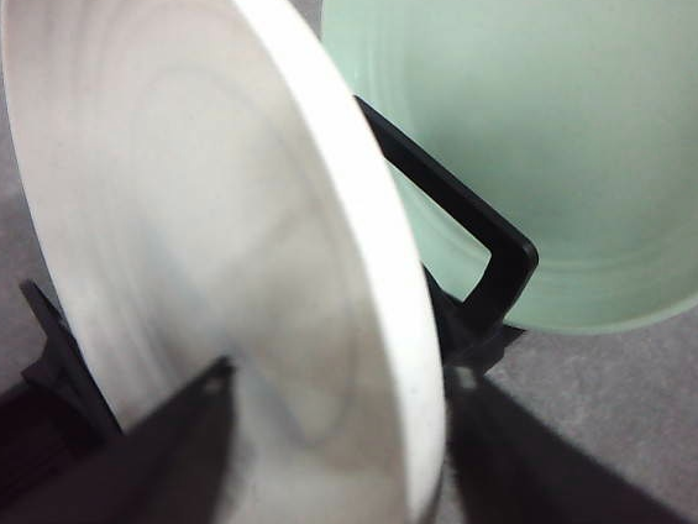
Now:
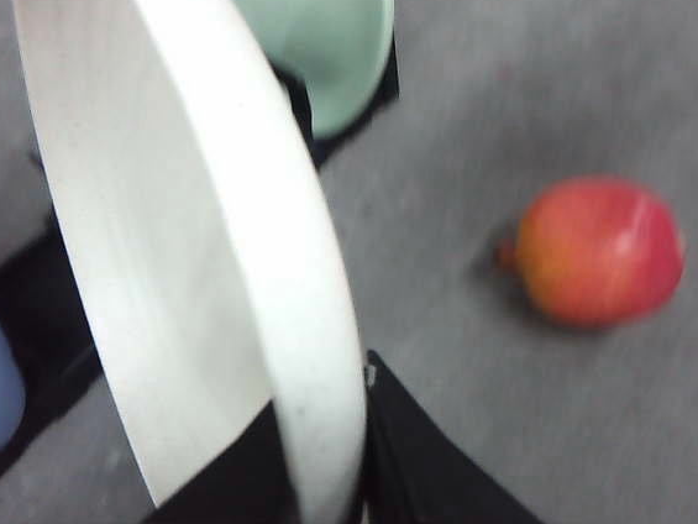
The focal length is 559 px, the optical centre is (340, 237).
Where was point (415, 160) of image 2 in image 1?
[654, 377]
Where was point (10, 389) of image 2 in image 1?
out of view
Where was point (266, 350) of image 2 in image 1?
moved
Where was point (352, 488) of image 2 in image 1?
on the gripper
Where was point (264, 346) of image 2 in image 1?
moved
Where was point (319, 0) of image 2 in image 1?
[589, 105]
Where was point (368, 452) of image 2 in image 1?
on the gripper
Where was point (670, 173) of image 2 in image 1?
out of view
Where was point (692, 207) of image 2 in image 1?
out of view
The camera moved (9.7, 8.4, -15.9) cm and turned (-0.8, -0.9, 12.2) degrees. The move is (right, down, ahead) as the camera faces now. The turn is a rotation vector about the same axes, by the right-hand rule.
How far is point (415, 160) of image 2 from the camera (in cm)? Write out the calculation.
In image 1: (654, 377)
Lens distortion: small
Corrected for the turn = (654, 377) rotated by (0.8, 0.9, -12.2) degrees = (687, 299)
Disparity in x = 687 - 415 = 272 px
Pixels from centre = 687 - 340 = 347 px
Depth = (focal length · move right - pixels from centre · move ahead) / disparity = (559 · 9.7 - 347 · (-15.9)) / 272 = (5422.3 - (-5517.3)) / 272 = 10939.6 / 272 = 40.2 cm
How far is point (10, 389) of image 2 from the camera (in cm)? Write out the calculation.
In image 1: out of view, so can't triangulate
Depth ≈ 28.6 cm
